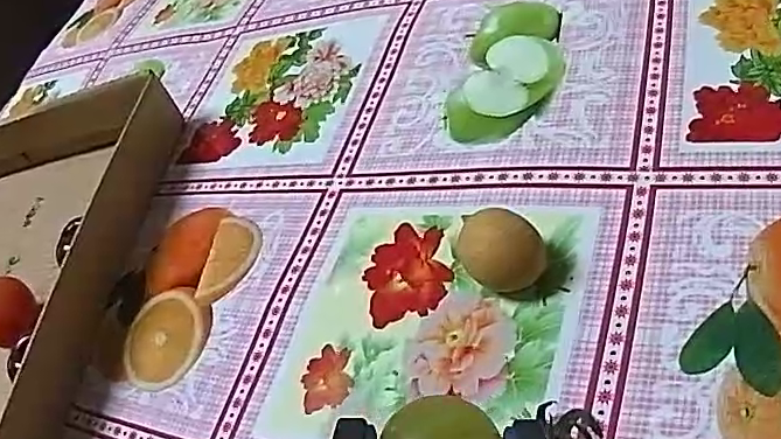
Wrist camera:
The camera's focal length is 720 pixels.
If a robot told to pick up whichever of the small yellow fruit at x=495, y=245 or the red tomato at x=2, y=302 is on the right grabbed the wrong one, which did it grab?
Answer:
the red tomato
If this photo were printed on thin paper and viewed from the back against a light, which side would the red tomato at x=2, y=302 be on, left or right?
Answer:
right
